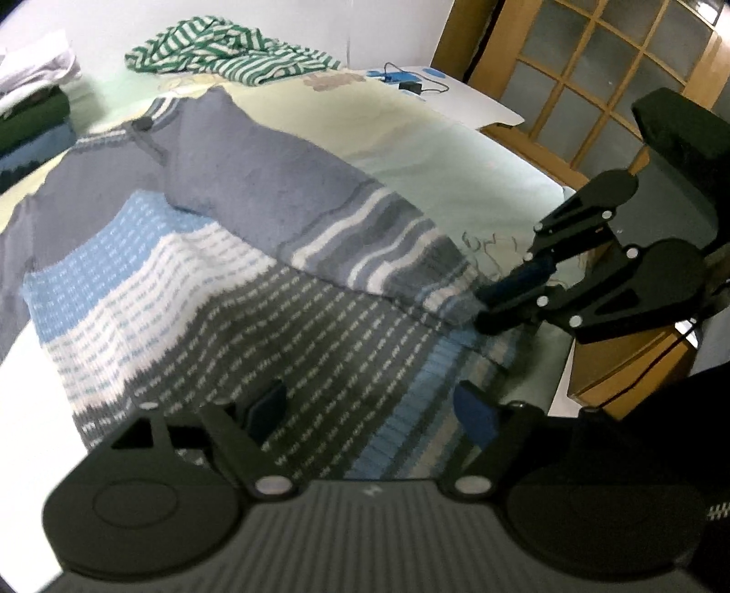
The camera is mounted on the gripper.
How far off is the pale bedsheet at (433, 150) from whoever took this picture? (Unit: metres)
0.377 m
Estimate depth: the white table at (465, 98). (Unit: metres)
0.991 m
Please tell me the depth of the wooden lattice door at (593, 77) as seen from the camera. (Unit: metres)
0.995 m
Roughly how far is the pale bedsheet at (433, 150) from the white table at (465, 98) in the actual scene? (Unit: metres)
0.845 m
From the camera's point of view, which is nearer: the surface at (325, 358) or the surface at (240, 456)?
The surface at (240, 456)
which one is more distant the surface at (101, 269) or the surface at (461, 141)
The surface at (461, 141)
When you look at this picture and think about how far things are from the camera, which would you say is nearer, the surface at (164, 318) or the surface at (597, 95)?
The surface at (164, 318)
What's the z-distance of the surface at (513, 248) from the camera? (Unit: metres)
0.300 m
